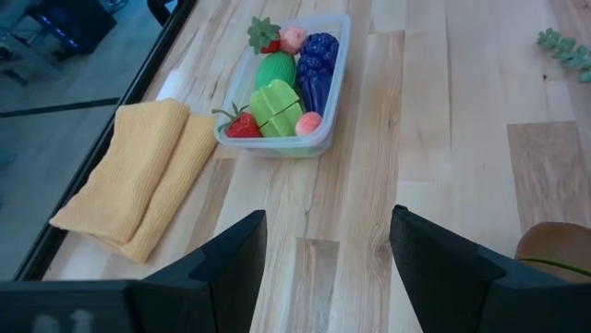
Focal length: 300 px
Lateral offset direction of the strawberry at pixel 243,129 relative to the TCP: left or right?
left
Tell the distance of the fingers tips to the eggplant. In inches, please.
9 inches
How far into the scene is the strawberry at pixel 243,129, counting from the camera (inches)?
11 inches
